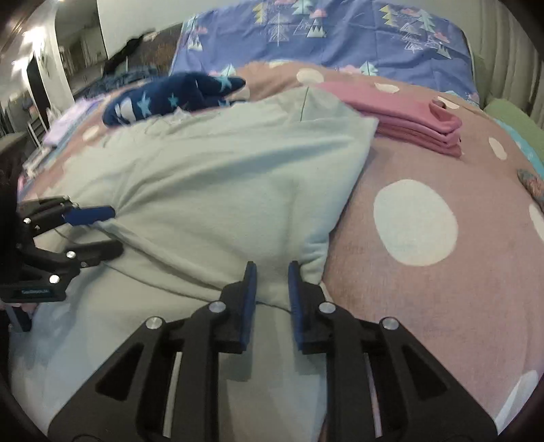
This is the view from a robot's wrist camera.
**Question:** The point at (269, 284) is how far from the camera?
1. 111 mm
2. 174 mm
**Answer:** 1. 111 mm

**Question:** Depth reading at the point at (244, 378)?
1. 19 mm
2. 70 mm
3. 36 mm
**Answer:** 2. 70 mm

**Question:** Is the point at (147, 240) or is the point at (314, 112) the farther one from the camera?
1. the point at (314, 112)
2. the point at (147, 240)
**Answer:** 1. the point at (314, 112)

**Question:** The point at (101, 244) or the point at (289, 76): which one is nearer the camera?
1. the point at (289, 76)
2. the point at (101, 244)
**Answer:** 2. the point at (101, 244)

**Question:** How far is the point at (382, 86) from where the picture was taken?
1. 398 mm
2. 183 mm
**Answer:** 1. 398 mm

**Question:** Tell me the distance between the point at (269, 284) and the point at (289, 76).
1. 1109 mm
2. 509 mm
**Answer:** 2. 509 mm

